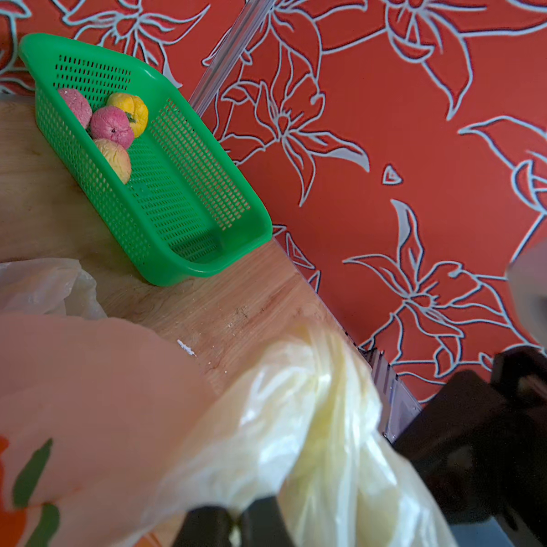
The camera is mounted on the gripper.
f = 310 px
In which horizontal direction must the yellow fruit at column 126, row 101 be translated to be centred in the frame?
Right.
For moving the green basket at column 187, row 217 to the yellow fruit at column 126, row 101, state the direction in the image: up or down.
Up.
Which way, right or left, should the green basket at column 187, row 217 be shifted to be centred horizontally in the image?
Right.
